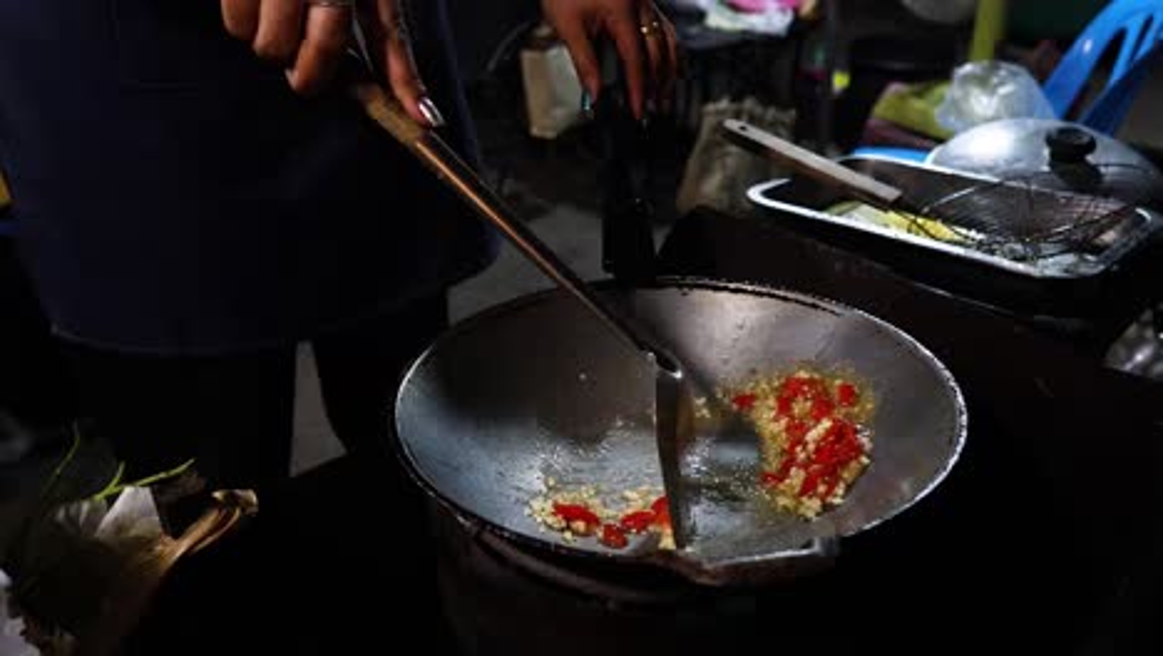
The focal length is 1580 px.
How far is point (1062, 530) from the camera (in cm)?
114.5
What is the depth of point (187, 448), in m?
1.341
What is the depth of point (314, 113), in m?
1.256
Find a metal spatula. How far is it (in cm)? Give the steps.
Location: (555, 269)
Endpoints: (361, 80), (689, 537)
Apparent size = sqrt((689 - 361)**2 + (537 - 80)**2) = 563 px
Physical size ~ 36.1 cm
Depth = focal length * physical size / apparent size = 1580 * 36.1 / 563 = 101.3 cm
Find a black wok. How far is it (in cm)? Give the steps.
Location: (605, 431)
Endpoints: (396, 416), (962, 426)
Apparent size = sqrt((962 - 396)**2 + (426 - 416)**2) = 566 px
Physical size ~ 41.3 cm
Depth = focal length * physical size / apparent size = 1580 * 41.3 / 566 = 115.3 cm
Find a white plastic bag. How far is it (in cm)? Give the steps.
Location: (992, 95)
Endpoints: (943, 100), (1042, 93)
Apparent size = sqrt((1042 - 943)**2 + (100 - 93)**2) = 99 px
Physical size ~ 12.8 cm
Depth = focal length * physical size / apparent size = 1580 * 12.8 / 99 = 204.3 cm
